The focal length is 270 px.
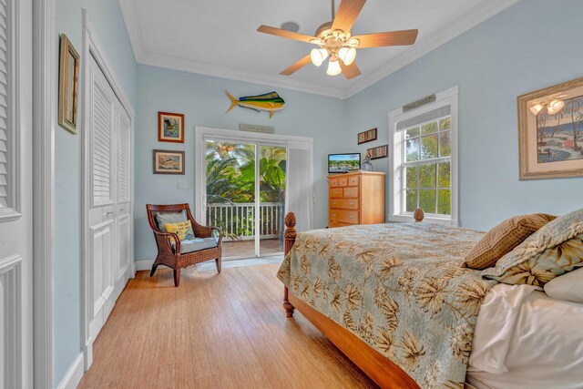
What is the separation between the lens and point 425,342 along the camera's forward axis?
997 millimetres

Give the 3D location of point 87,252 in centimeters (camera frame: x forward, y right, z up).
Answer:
(162, -124, -35)

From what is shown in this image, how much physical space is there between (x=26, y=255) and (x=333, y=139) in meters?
4.39

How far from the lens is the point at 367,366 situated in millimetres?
1348

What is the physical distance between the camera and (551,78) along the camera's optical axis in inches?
87.2

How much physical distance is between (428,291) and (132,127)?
3.54m

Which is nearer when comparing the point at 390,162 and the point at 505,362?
the point at 505,362

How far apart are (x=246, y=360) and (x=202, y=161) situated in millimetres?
2920

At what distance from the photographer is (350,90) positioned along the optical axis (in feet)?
15.5

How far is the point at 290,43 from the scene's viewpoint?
129 inches

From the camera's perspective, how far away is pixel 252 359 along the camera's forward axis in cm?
164

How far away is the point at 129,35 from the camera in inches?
118

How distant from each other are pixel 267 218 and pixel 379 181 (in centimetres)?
209

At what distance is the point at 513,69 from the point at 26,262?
368 cm

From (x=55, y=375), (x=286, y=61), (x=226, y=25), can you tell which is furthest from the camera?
(x=286, y=61)

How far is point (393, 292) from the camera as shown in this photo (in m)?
1.17

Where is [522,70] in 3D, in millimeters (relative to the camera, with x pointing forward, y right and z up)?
(2406, 2083, 1117)

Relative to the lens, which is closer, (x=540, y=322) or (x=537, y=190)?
(x=540, y=322)

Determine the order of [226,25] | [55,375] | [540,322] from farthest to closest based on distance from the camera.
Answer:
[226,25] > [55,375] > [540,322]

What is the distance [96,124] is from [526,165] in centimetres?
354

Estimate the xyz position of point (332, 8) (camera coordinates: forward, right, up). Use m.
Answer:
(2.45, 0.37, 1.70)

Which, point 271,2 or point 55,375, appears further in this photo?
point 271,2

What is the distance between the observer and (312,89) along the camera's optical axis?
15.1 ft
